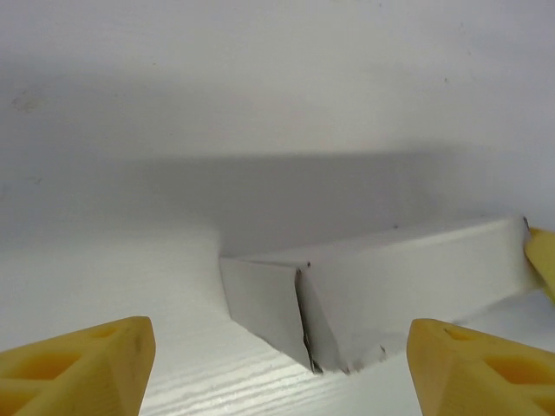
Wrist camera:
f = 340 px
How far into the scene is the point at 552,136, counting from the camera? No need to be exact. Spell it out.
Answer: forty centimetres
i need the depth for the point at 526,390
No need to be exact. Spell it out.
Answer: six centimetres
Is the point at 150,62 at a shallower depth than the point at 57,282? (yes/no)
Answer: no
